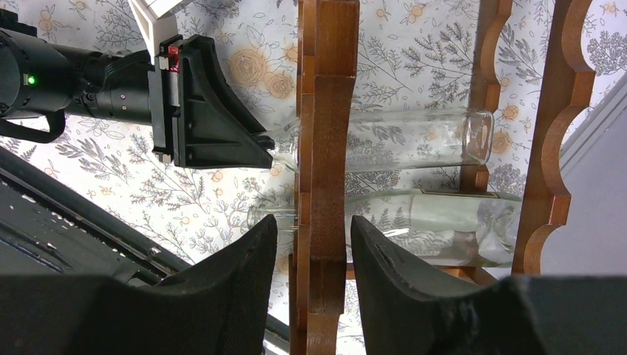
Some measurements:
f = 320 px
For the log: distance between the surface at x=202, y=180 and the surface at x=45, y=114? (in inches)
I get 6.5 in.

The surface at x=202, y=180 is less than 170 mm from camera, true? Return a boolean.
False

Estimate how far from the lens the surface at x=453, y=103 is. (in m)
0.388 m or so.

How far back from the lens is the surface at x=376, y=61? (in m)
It's about 0.371 m away.

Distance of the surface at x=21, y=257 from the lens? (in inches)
The surface at x=21, y=257 sits about 14.8 in away.

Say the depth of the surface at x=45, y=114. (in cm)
Roughly 23.6 cm.

